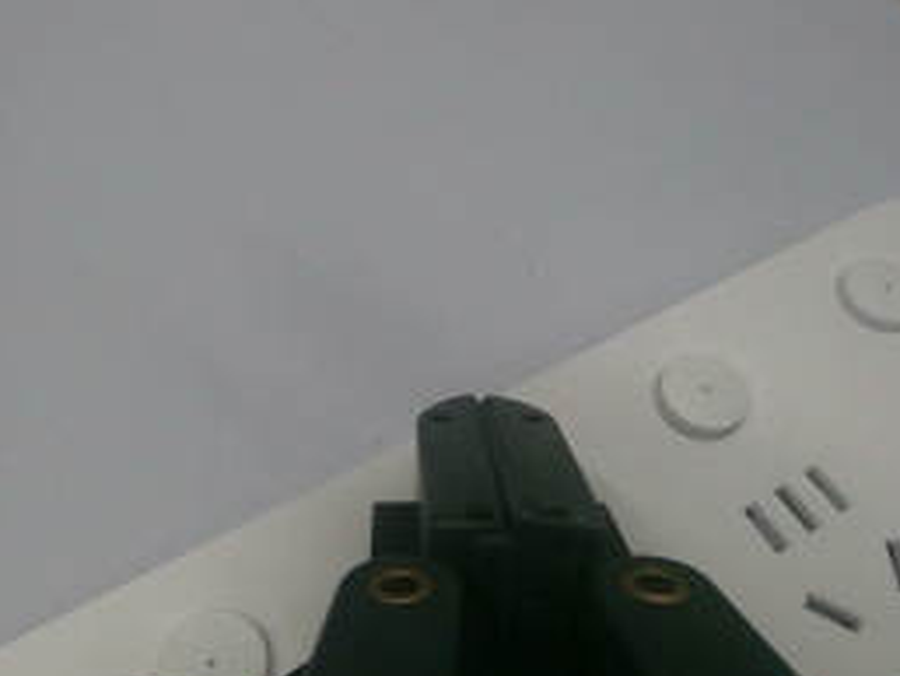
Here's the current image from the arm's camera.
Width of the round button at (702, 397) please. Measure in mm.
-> 15 mm
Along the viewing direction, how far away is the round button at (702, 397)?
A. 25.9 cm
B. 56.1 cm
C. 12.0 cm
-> C
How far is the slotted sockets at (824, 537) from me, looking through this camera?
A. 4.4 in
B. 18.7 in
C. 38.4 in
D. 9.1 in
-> A
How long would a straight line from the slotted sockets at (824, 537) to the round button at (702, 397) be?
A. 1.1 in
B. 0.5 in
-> A
